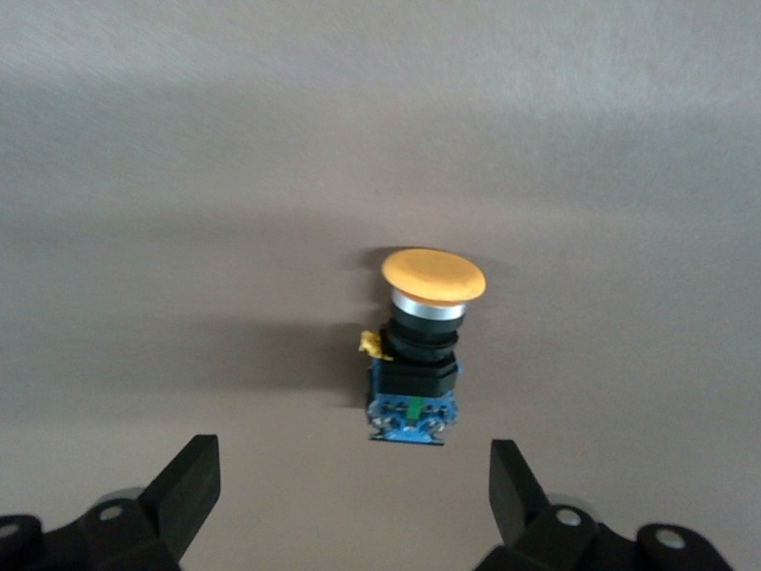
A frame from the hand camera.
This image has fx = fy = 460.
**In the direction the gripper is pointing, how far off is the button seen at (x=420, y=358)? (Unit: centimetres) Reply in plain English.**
The remaining forward travel before the fingers are even with the button seen at (x=420, y=358) is 1.8 cm.

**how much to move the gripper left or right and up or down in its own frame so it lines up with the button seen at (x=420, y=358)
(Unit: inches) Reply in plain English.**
Aligning the claw with the button seen at (x=420, y=358) in the gripper frame takes 1.0 in to the right and 1.4 in up.

